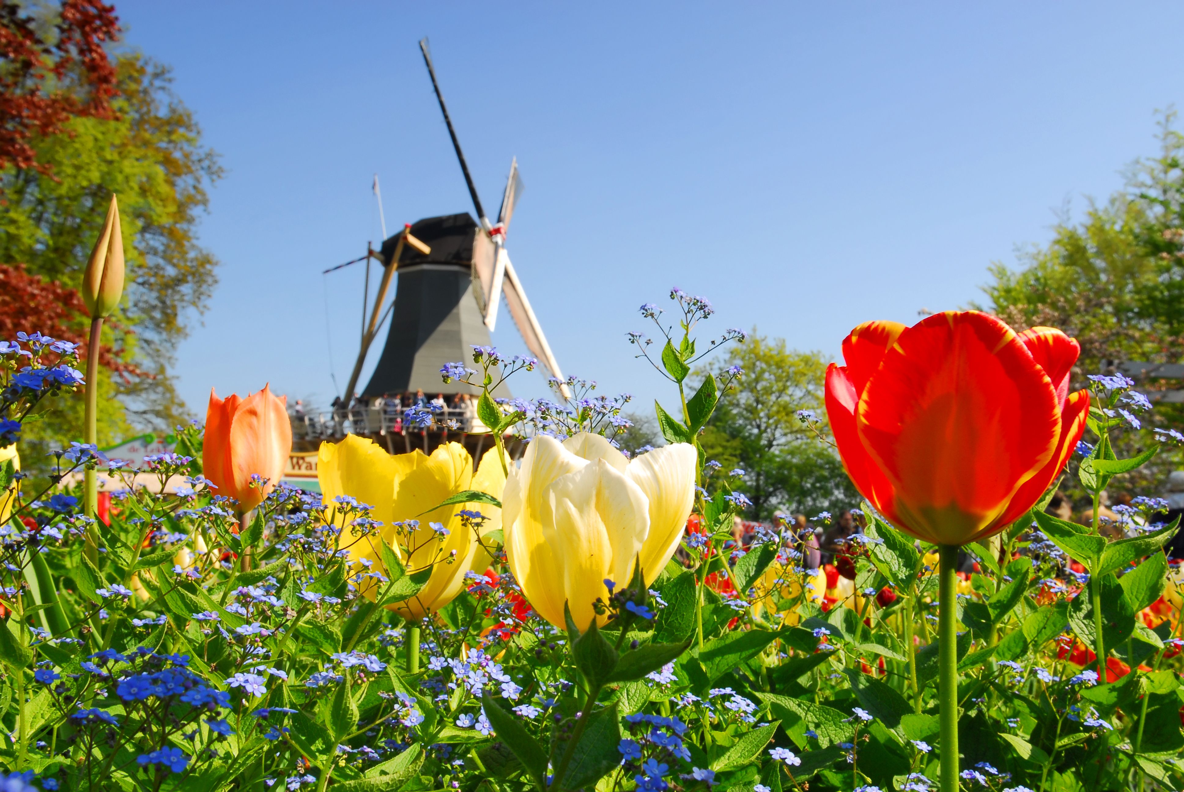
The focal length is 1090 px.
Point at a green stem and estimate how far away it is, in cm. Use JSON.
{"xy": [91, 437], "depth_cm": 55.2}
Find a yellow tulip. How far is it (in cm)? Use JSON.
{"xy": [593, 520], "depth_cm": 36.8}
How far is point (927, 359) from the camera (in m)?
0.350
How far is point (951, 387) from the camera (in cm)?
34.8
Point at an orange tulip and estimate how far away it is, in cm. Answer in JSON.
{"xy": [954, 420], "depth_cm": 34.9}
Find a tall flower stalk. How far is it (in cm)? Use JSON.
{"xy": [98, 307], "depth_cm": 56.8}
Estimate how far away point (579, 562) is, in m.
0.366
